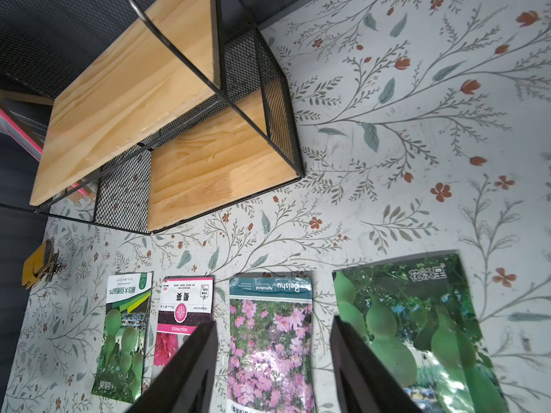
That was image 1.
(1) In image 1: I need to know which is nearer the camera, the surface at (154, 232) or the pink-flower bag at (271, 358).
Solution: the pink-flower bag at (271, 358)
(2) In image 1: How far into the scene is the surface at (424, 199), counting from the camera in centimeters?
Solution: about 23.0 centimeters
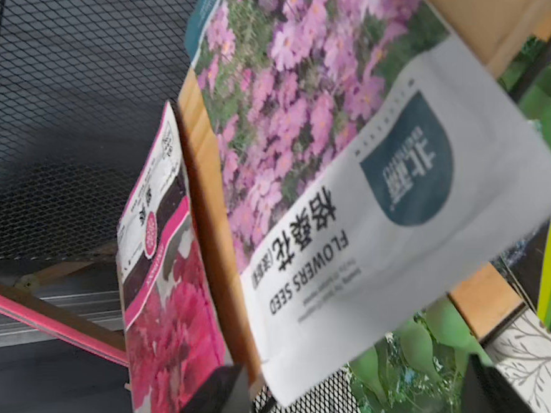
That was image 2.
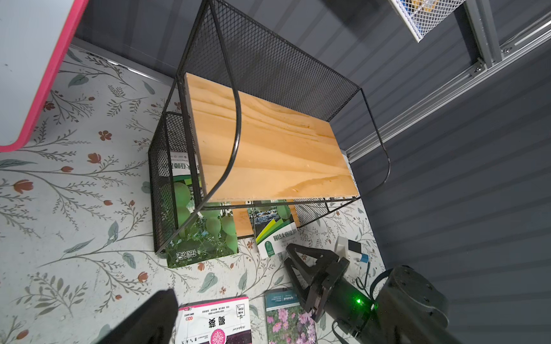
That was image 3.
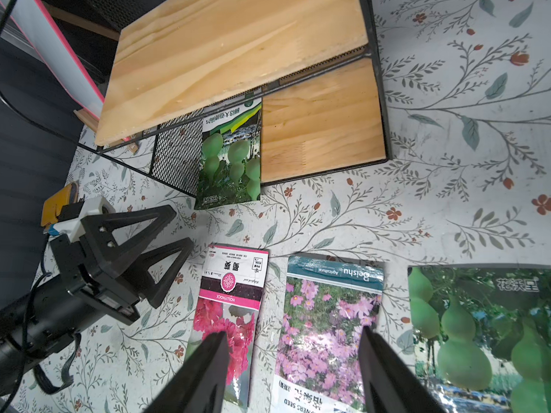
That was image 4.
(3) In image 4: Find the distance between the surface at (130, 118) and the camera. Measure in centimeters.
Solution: about 25.7 centimeters
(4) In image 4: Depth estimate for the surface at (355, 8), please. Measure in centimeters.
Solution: about 15.7 centimeters
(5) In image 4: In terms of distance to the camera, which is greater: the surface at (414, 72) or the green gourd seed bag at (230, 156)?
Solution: the green gourd seed bag at (230, 156)
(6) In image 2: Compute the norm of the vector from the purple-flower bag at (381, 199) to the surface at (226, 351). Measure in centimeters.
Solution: about 9.7 centimeters
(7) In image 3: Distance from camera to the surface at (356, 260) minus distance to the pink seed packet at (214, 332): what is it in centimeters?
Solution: about 11.2 centimeters
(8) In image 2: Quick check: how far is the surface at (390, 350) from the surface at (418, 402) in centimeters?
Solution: about 3.6 centimeters
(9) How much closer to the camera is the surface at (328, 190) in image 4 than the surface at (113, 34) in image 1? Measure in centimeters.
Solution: 14.5 centimeters
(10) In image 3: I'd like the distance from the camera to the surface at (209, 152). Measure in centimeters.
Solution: about 22.2 centimeters
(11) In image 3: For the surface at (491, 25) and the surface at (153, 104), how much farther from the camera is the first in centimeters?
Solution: about 6.7 centimeters
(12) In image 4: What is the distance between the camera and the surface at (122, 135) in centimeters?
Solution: about 26.2 centimeters
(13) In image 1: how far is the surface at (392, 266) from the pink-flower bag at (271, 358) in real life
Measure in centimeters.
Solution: about 16.4 centimeters
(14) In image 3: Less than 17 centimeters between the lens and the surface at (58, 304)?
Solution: no
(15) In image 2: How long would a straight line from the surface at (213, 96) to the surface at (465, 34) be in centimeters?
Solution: about 12.8 centimeters
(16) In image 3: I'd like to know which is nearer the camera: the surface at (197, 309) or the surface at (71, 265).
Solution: the surface at (71, 265)
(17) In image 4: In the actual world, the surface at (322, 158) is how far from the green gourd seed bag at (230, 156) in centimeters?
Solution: about 15.2 centimeters
